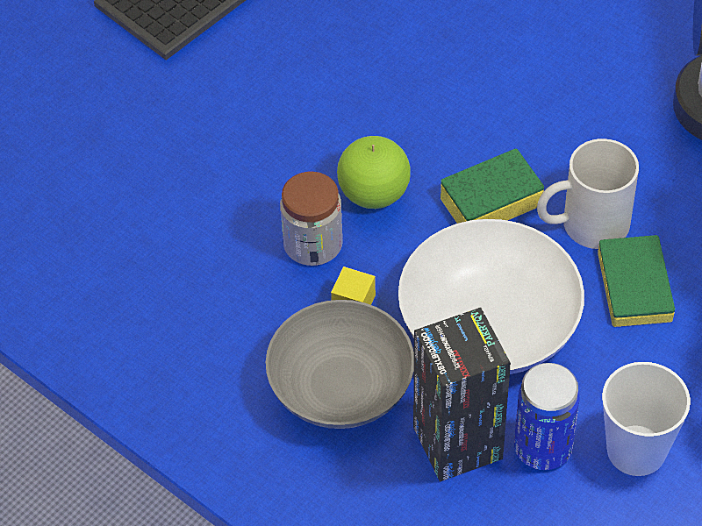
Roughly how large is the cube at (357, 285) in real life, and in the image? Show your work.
Actual size ~ 4.3 cm
Endpoints: (335, 283), (375, 287)
Size in the image = sqrt((375 - 335)**2 + (287 - 283)**2) = 40 px
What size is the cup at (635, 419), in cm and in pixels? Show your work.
Actual size ~ 11.7 cm
Endpoints: (613, 464), (662, 366)
Size in the image = sqrt((662 - 613)**2 + (464 - 366)**2) = 110 px
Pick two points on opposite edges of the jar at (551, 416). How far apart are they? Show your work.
Actual size ~ 5.9 cm
Endpoints: (517, 413), (576, 419)
Size in the image = sqrt((576 - 517)**2 + (419 - 413)**2) = 59 px
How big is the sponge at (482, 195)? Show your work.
Actual size ~ 10.6 cm
Endpoints: (448, 210), (535, 174)
Size in the image = sqrt((535 - 448)**2 + (210 - 174)**2) = 94 px
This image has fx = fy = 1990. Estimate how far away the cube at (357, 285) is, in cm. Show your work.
Depth = focal length * actual size / size in the image = 1990 * 4.3 / 40 = 213.9 cm
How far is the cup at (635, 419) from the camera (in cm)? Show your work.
Depth = focal length * actual size / size in the image = 1990 * 11.7 / 110 = 211.7 cm
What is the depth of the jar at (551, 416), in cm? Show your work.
Depth = focal length * actual size / size in the image = 1990 * 5.9 / 59 = 199.0 cm
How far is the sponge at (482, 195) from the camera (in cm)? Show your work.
Depth = focal length * actual size / size in the image = 1990 * 10.6 / 94 = 224.4 cm
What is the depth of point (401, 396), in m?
2.075
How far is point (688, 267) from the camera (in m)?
2.218
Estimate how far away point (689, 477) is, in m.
2.063
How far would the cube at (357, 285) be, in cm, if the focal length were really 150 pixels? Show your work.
Depth = focal length * actual size / size in the image = 150 * 4.3 / 40 = 16.1 cm
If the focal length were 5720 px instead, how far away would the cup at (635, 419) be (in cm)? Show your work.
Depth = focal length * actual size / size in the image = 5720 * 11.7 / 110 = 608.4 cm
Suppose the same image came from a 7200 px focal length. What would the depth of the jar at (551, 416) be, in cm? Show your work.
Depth = focal length * actual size / size in the image = 7200 * 5.9 / 59 = 720.0 cm
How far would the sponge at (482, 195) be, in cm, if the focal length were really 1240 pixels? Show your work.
Depth = focal length * actual size / size in the image = 1240 * 10.6 / 94 = 139.8 cm
